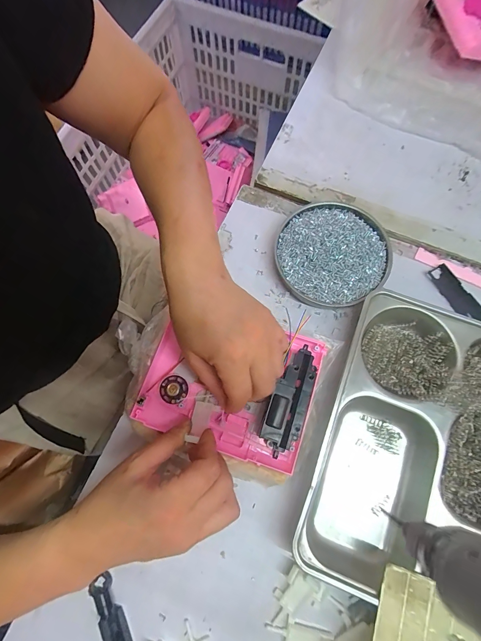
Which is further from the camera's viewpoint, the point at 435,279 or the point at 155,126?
the point at 435,279

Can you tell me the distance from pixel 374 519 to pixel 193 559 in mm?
184

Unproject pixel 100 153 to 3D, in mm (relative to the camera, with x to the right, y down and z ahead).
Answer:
(-275, -327, 606)

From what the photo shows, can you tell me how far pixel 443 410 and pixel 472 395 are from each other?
0.107 feet

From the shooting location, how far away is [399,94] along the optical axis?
0.434 m

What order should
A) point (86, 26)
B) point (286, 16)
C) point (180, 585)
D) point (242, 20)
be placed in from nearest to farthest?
point (86, 26), point (180, 585), point (242, 20), point (286, 16)

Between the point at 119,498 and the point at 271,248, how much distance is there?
30.7 cm

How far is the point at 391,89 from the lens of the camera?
43.7cm

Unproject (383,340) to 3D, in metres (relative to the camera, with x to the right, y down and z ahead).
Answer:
(0.157, 0.023, 0.337)

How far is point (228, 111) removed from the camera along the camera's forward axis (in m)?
1.163

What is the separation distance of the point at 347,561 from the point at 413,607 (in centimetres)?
5.6

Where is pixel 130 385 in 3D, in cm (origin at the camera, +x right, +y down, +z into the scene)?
(-11.2, 6.7, 30.8)

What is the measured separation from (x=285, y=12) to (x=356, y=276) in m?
1.376

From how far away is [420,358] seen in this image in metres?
0.326

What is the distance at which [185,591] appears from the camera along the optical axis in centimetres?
28.4

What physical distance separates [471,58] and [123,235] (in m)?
0.547

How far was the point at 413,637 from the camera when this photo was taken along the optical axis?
0.242 metres

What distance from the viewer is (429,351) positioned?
12.86 inches

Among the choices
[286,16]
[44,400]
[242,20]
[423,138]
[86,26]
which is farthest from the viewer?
[286,16]

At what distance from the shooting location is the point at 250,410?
0.992 feet

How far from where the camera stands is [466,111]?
1.393ft

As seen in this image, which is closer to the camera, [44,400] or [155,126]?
[155,126]

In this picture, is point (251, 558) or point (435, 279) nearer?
point (251, 558)
